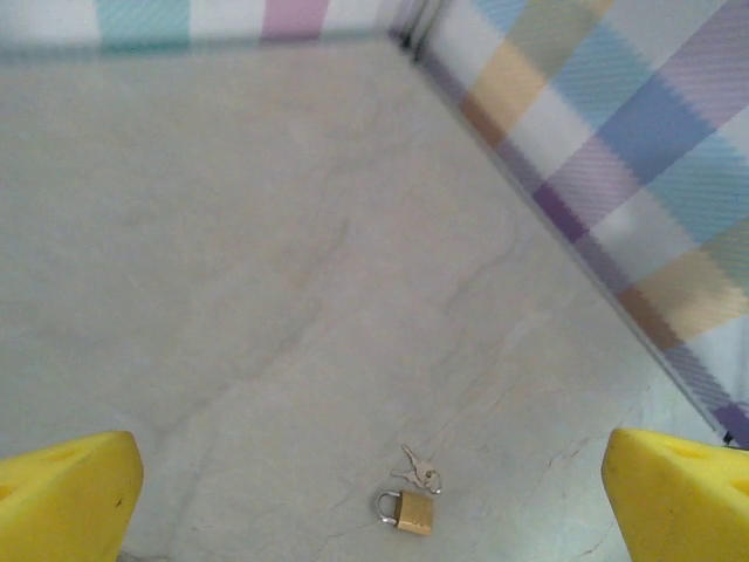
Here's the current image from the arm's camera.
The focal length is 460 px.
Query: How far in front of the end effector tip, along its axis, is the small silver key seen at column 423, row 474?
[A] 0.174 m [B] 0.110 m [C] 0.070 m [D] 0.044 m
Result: [A]
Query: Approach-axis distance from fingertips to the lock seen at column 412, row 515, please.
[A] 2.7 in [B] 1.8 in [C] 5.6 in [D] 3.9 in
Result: [C]
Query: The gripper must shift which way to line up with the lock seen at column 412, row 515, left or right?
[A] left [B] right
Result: [B]
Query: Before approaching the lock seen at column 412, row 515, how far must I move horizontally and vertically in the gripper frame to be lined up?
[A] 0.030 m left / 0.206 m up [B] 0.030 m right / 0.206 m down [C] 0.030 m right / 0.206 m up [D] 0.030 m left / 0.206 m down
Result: [B]
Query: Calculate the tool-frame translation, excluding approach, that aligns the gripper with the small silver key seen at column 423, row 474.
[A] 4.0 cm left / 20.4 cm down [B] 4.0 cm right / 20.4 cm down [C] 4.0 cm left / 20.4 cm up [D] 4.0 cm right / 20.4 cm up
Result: [B]
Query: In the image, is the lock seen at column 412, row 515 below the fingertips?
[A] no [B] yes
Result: [B]
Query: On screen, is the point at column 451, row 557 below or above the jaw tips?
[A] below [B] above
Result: [A]
